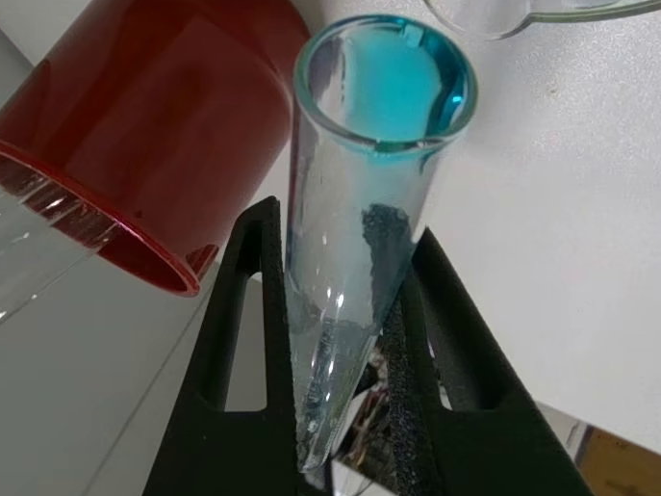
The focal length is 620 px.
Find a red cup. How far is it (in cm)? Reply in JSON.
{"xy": [144, 117], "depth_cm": 16.9}
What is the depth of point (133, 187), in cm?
16.5
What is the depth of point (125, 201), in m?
0.163
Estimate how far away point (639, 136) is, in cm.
17.1
